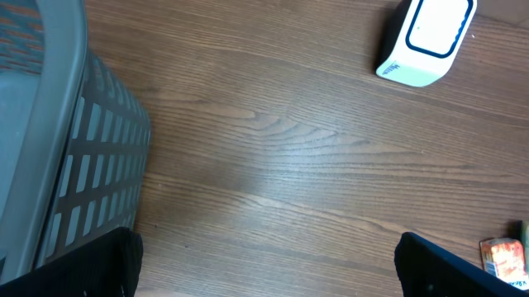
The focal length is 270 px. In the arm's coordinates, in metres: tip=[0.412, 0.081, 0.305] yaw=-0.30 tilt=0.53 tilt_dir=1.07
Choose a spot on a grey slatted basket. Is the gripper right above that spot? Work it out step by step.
Grey slatted basket: at (52, 164)
Spot straight below the gripper: (240, 183)
Error right in the image ≈ -0.102 m
Error up in the image ≈ 0.027 m
Image right, in the arm's axes = (cos(yaw), sin(yaw)) = (cos(-0.30), sin(-0.30)) = (0.955, -0.296)
Image up, in the arm's axes = (-sin(yaw), cos(yaw)) = (0.296, 0.955)
Move = error right × image right + error up × image up = -0.102 × (0.955, -0.296) + 0.027 × (0.296, 0.955) = (-0.089, 0.056) m
New position = tip + move = (0.412, 0.081) + (-0.089, 0.056) = (0.323, 0.137) m
Distance to move = √((-0.089)² + 0.056²) = 0.105 m
Lined up (within 0.02 m)? 0.105 ≥ 0.02, so no
